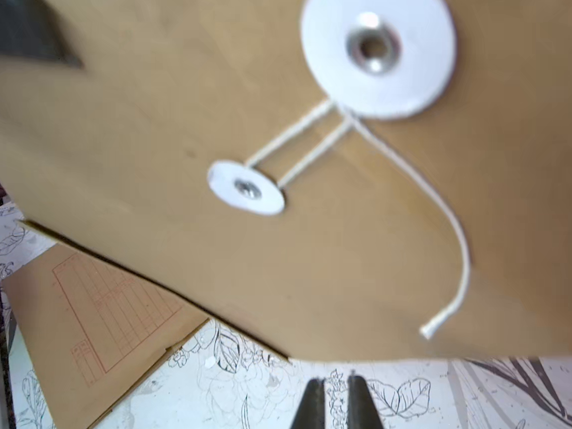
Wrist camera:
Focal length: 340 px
If you covered the half of the photo that does show the white disc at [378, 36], which half would stay visible, left or right?
left
If this photo were flipped horizontally, which side would the white disc be on, left or right?
left
